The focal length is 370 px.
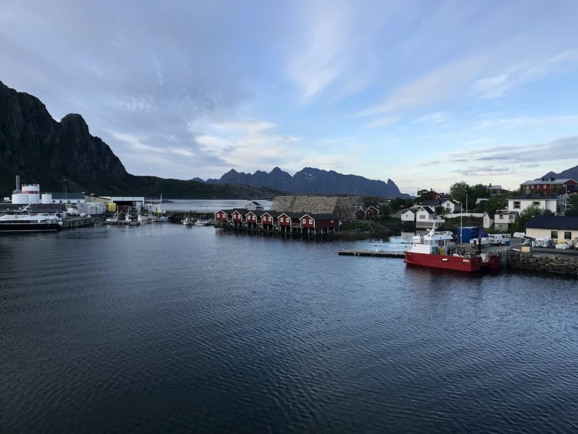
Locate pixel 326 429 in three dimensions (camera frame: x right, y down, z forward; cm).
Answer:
(130, 734, 1295)

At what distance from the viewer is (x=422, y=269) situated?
39.3 m

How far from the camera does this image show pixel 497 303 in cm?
2722

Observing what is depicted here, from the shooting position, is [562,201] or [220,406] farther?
[562,201]

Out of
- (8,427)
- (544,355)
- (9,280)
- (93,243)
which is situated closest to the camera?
(8,427)

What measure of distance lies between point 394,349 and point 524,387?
5737mm

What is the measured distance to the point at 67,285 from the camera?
32.0m

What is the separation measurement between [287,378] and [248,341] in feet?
14.8

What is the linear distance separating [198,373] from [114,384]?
3.46 m

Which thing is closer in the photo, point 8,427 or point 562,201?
point 8,427

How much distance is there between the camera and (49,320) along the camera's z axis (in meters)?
23.2

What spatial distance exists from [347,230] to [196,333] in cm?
5388

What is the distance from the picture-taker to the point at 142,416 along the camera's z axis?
13.6 metres

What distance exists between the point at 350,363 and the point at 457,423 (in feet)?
17.4

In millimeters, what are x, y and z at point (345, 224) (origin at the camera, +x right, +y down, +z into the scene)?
(11393, 1431, 76062)

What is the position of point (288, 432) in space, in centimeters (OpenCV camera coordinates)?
(-1, 738, 1284)

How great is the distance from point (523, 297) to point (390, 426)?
2113 centimetres

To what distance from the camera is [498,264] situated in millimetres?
39062

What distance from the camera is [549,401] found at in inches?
583

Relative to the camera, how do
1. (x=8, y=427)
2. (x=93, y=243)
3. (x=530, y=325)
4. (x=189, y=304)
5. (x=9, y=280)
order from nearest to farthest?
(x=8, y=427) → (x=530, y=325) → (x=189, y=304) → (x=9, y=280) → (x=93, y=243)

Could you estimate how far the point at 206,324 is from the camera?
22.8 m

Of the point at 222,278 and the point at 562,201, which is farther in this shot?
the point at 562,201

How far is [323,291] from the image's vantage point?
1205 inches
